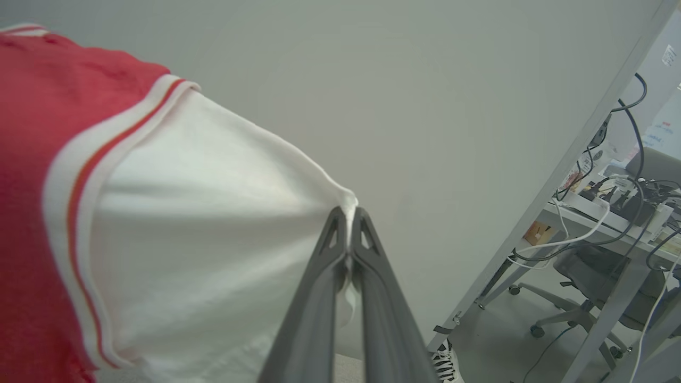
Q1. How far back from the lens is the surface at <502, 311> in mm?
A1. about 1455 mm

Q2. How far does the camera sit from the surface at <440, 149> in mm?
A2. about 410 mm

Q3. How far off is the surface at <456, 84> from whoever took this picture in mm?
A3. about 375 mm

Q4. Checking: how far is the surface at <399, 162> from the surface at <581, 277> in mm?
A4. about 1449 mm

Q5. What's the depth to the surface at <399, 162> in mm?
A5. about 432 mm

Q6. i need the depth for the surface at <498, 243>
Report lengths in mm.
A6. about 431 mm

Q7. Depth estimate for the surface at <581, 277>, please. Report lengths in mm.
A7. about 1247 mm

